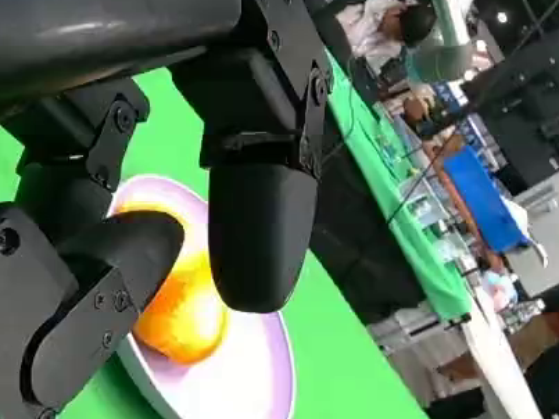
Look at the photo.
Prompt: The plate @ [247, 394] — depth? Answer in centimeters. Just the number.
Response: 38.4

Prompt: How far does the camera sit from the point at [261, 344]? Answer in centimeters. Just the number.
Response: 43.0

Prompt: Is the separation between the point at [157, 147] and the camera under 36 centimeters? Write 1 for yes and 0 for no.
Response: 0

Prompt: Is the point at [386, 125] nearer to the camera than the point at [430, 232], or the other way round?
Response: point at [430, 232]

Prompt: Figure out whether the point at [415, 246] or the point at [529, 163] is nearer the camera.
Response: point at [415, 246]

